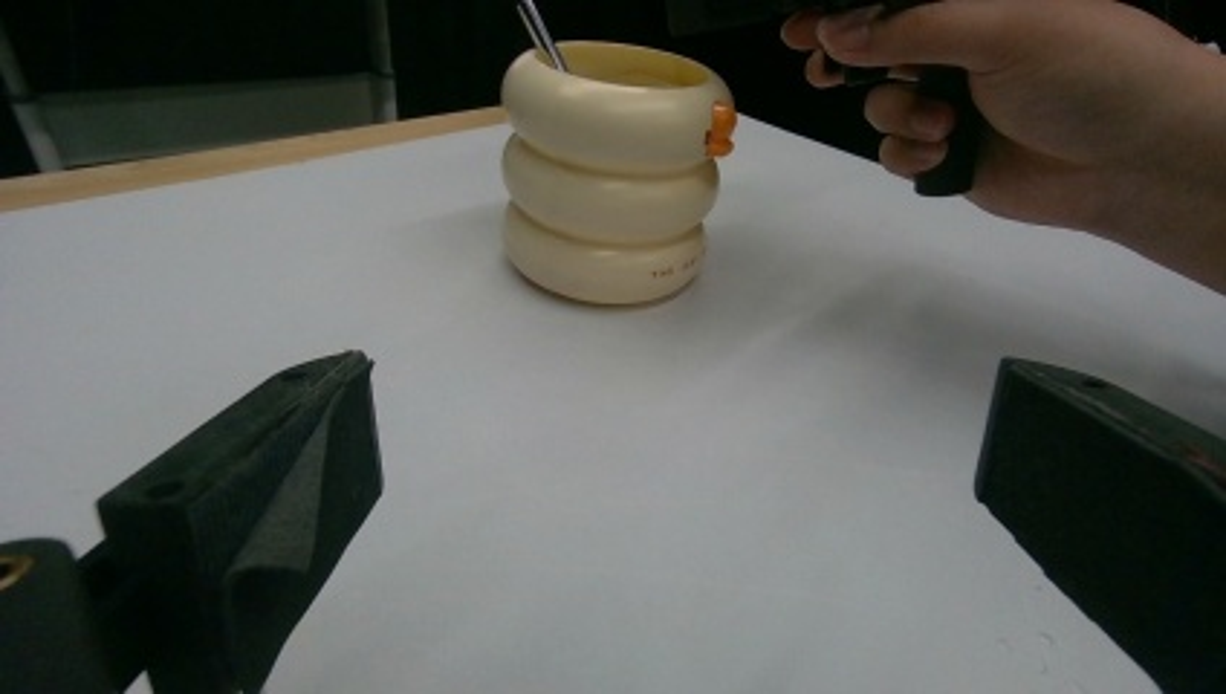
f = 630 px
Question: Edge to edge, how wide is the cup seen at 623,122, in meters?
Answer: 0.093 meters

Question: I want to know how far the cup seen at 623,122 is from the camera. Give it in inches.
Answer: About 9.5 inches.

